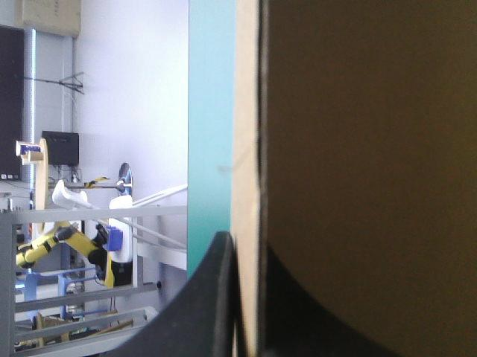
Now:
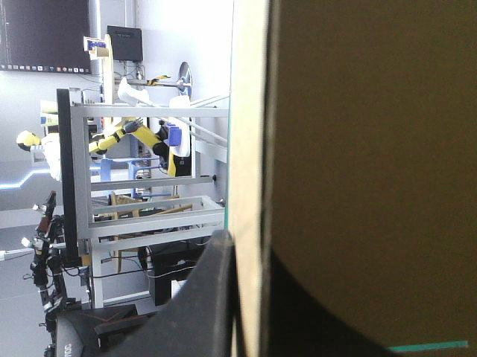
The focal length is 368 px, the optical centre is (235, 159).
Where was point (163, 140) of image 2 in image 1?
[101, 246]
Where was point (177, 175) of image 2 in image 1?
[115, 286]
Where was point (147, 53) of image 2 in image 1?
[84, 156]
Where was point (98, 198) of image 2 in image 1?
[20, 323]
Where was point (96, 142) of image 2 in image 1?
[23, 254]
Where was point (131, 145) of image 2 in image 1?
[62, 256]
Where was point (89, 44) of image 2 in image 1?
[22, 148]
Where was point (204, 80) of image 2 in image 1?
[146, 180]
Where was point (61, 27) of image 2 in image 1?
out of view
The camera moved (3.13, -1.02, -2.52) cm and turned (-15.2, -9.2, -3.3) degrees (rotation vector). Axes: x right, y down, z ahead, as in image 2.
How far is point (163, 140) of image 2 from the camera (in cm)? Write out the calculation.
Match in image 1: (101, 246)
Lens distortion: small
With the camera's turn undone = (101, 246) rotated by (15.2, 9.2, 3.3) degrees = (166, 139)
Disparity in x = 166 - 163 = 3 px, too small to triangulate
Depth by eye ~ 388.3 cm
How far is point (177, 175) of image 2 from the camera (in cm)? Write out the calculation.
Match in image 1: (115, 286)
Lens distortion: small
With the camera's turn undone = (115, 286) rotated by (15.2, 9.2, 3.3) degrees = (178, 176)
Disparity in x = 178 - 177 = 1 px, too small to triangulate
Depth by eye ~ 359.0 cm
